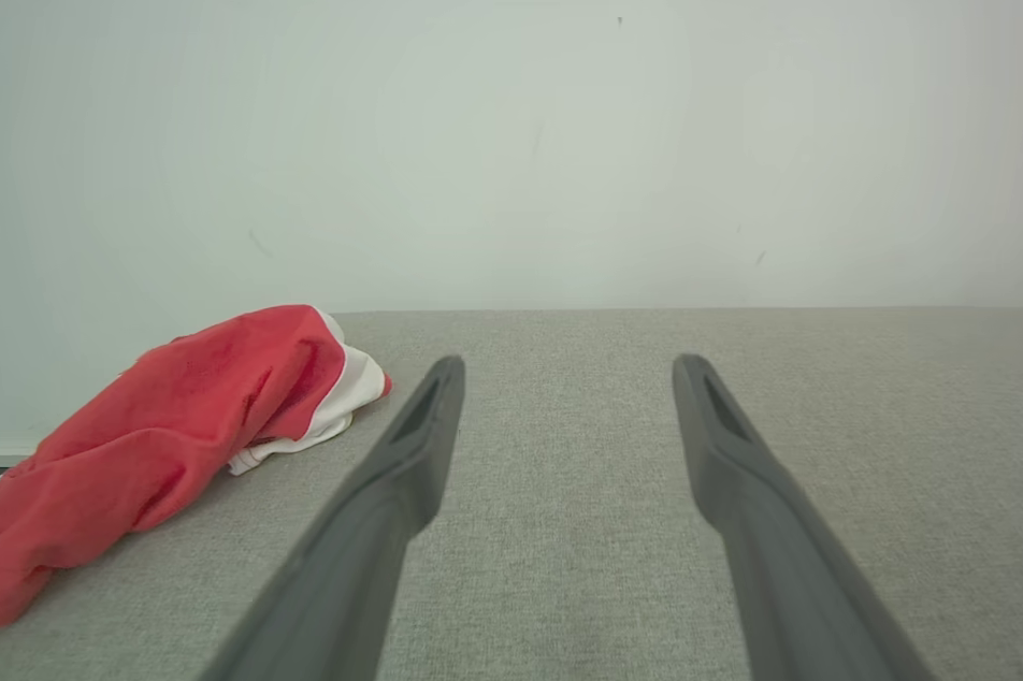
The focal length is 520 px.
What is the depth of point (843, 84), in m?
0.544
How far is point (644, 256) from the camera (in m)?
0.616
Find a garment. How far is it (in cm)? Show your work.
Pixel: (248, 390)
Endpoints: (72, 416), (137, 529)
Size in pixels = √((137 − 72)² + (529 − 416)²) = 130 px
True size ≈ 6.0 cm
Depth = focal length × true size ÷ size in pixels = 520 × 6.0 ÷ 130 = 24.0 cm
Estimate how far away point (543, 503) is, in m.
0.255
